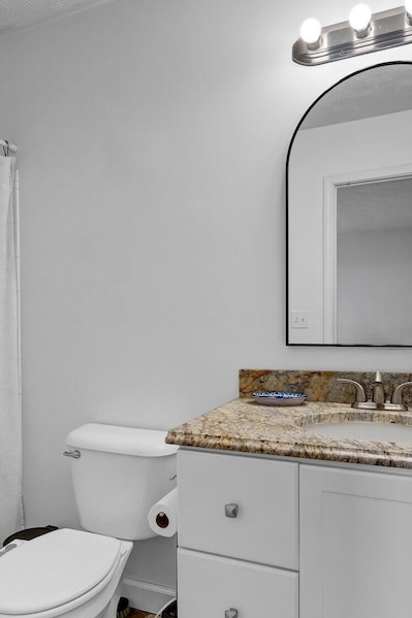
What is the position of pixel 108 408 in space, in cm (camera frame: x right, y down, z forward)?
(-39, 41, 196)

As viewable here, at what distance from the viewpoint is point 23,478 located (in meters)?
2.17

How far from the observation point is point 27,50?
2198mm

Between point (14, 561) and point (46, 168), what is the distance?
1535 mm

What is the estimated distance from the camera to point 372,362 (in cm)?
153

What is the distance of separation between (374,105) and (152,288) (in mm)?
990

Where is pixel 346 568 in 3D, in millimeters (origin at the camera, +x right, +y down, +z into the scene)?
(301, 558, 993)

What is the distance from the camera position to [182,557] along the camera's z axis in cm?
116

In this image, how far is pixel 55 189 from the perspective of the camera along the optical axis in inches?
83.5

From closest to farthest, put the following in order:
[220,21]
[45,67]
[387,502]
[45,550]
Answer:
[387,502] → [45,550] → [220,21] → [45,67]

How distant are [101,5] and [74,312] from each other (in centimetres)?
123

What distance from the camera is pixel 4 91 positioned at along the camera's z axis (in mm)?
2253

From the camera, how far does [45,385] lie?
2.12 m

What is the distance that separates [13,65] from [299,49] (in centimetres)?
133

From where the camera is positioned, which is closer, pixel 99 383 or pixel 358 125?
pixel 358 125

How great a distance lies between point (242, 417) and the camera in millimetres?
1327

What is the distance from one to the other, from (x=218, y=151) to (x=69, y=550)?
144 cm

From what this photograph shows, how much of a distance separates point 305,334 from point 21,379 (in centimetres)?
131

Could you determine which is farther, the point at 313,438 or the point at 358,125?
the point at 358,125

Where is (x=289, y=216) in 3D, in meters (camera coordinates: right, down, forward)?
(0.28, -0.31, 1.65)

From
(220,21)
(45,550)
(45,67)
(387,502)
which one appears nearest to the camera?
(387,502)

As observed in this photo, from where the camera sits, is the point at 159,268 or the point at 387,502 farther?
the point at 159,268

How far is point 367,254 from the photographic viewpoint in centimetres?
155
